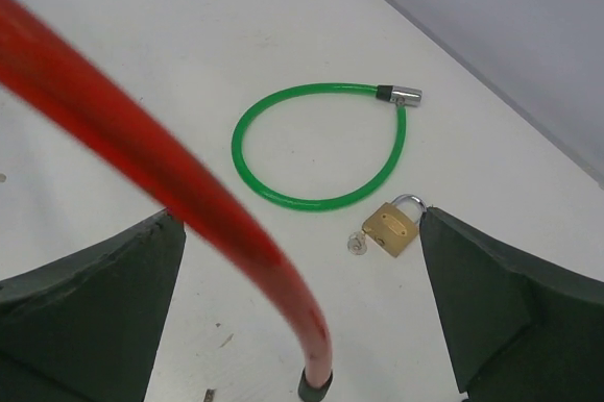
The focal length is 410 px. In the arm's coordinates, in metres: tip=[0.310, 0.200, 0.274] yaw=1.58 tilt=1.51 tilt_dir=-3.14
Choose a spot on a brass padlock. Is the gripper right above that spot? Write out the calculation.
Brass padlock: pixel (390, 227)
Going straight down, the gripper lands at: (282, 357)
Offset right in the image ≈ 0.107 m
Offset up in the image ≈ 0.125 m
Image right, in the arm's axes = (cos(yaw), sin(yaw)) = (cos(1.58), sin(1.58)) = (-0.009, 1.000)
Image up, in the arm's axes = (-sin(yaw), cos(yaw)) = (-1.000, -0.009)
Move = offset right × image right + offset up × image up = 0.107 × (-0.009, 1.000) + 0.125 × (-1.000, -0.009) = (-0.126, 0.106) m
New position = tip + move = (0.310, 0.200) + (-0.126, 0.106) = (0.184, 0.306) m
Length of the move = √((-0.126)² + 0.106²) = 0.165 m
Lined up (within 0.02 m)? 0.165 ≥ 0.02, so no
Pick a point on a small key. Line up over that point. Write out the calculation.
Small key: pixel (209, 395)
Going straight down, the gripper lands at: (282, 357)
Offset right in the image ≈ -0.060 m
Offset up in the image ≈ -0.030 m
Image right, in the arm's axes = (cos(yaw), sin(yaw)) = (cos(1.58), sin(1.58)) = (-0.009, 1.000)
Image up, in the arm's axes = (-sin(yaw), cos(yaw)) = (-1.000, -0.009)
Move = offset right × image right + offset up × image up = -0.060 × (-0.009, 1.000) + (-0.030) × (-1.000, -0.009) = (0.031, -0.060) m
New position = tip + move = (0.310, 0.200) + (0.031, -0.060) = (0.341, 0.140) m
Length of the move = √(0.031² + (-0.060)²) = 0.068 m
Lined up to begin with (within 0.02 m)? 0.068 ≥ 0.02, so no
